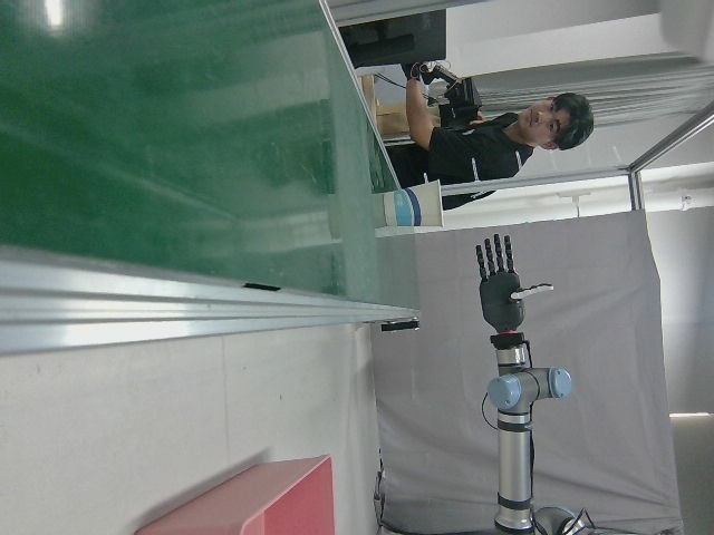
### Could you work out the distance between the spot at (566, 435) and the spot at (268, 310)? [cm] Digits only.
169

### camera to the spot at (285, 285) distance pls
[cm] Digits only.
27

### The spot at (605, 269) vs the spot at (22, 465), which is nearer the lens?
spot at (22, 465)

### In three-dimensional space, how far apart are the spot at (605, 269) and the spot at (285, 285)? [cm] Digits only.
165

### whats closer to the camera the spot at (519, 497) or the spot at (627, 468)
spot at (519, 497)

### I'm trying to figure out if the spot at (268, 310) or the spot at (566, 435) is closer to the camera. Which?
spot at (268, 310)

